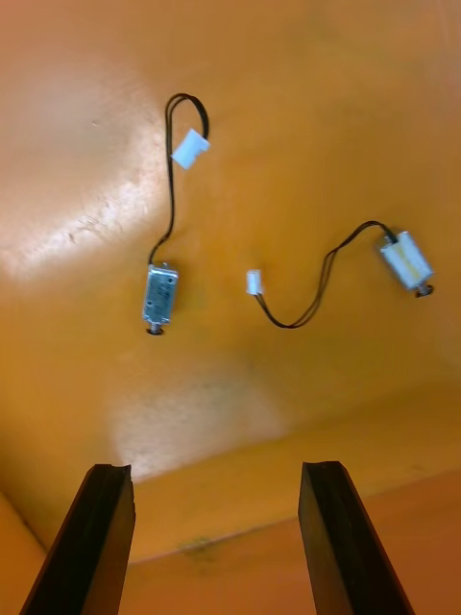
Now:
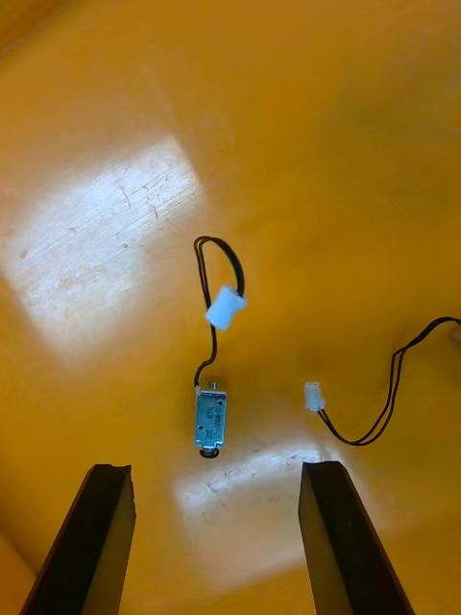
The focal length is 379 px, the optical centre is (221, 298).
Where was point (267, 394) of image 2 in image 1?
[213, 283]
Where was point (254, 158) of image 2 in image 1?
[225, 51]
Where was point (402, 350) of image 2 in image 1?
[334, 251]
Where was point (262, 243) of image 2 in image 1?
[223, 136]
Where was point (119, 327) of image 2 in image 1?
[79, 203]
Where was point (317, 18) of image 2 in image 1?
out of view
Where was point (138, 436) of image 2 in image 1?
[88, 316]
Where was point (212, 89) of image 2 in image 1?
out of view
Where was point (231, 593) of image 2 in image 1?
[162, 473]
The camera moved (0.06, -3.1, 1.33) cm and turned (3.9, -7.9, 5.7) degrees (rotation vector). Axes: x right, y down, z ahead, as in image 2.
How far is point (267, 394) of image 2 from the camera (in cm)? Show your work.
Same point in image 1: (213, 283)
Lens distortion: small
Corrected for the turn = (213, 283) rotated by (-3.9, 7.9, -5.7) degrees = (265, 307)
Parallax in y = 307 - 394 = -87 px
Pixels from centre = 307 - 298 = 9 px
Depth = (focal length * move down - pixels from centre * move ahead) / parallax = (379 * (-3.1) - 9 * 1.33) / (-87) = (-1174.9 - 11.97) / (-87) = -1186.87 / (-87) = 13.6 cm
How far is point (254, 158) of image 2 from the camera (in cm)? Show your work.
Same point in image 1: (225, 51)
Lens distortion: small
Corrected for the turn = (225, 51) rotated by (-3.9, 7.9, -5.7) degrees = (254, 83)
Parallax in y = 83 - 158 = -75 px
Pixels from centre = 83 - 298 = -215 px
Depth = (focal length * move down - pixels from centre * move ahead) / parallax = (379 * (-3.1) - (-215) * 1.33) / (-75) = (-1174.9 - (-285.95)) / (-75) = -888.95 / (-75) = 11.9 cm
